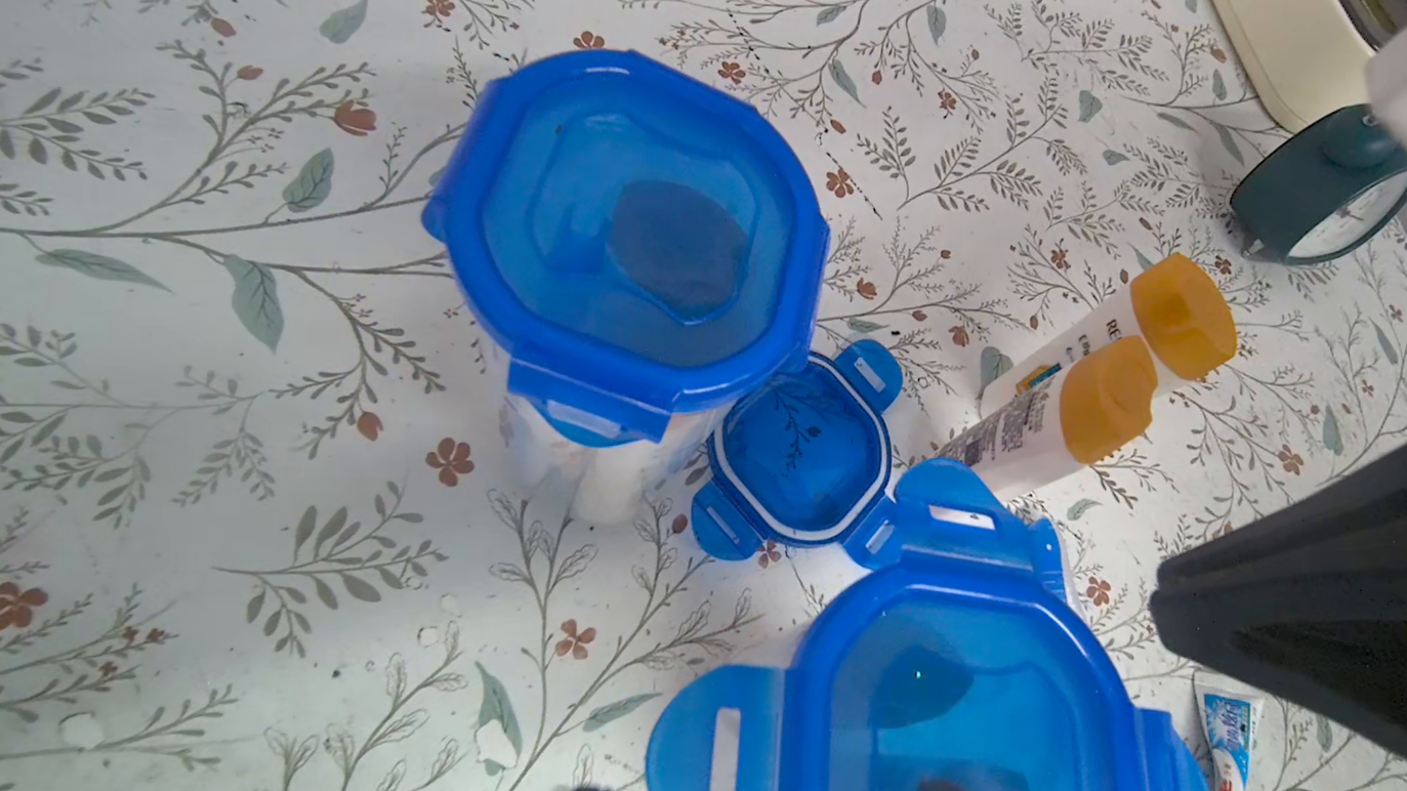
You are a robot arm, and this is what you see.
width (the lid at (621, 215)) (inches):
3
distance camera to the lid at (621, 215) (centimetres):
16
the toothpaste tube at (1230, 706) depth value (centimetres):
32
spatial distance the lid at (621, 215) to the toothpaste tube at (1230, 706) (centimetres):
34
